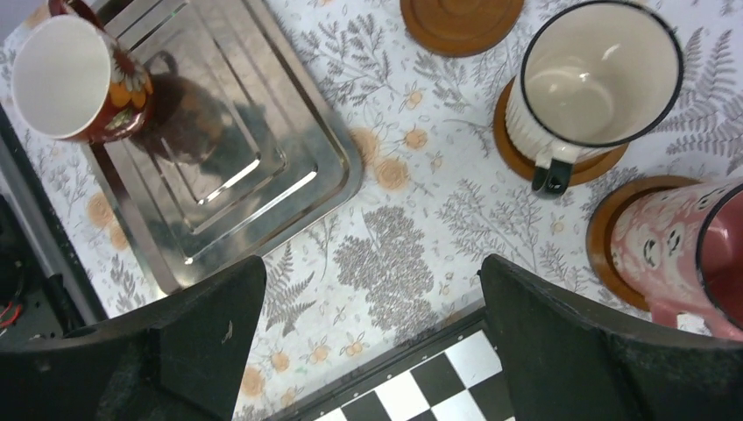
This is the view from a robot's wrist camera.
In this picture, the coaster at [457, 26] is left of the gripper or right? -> right
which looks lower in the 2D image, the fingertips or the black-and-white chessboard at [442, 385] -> the black-and-white chessboard at [442, 385]
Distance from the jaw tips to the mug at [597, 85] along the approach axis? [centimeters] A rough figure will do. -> 20 centimeters
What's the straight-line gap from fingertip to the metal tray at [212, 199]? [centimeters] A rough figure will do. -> 30 centimeters
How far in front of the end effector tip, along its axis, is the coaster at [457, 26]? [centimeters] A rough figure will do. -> 26 centimeters
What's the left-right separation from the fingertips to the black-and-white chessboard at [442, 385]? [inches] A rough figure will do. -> 2 inches to the right
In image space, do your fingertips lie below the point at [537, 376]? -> no
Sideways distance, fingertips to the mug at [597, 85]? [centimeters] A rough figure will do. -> 18 centimeters to the right
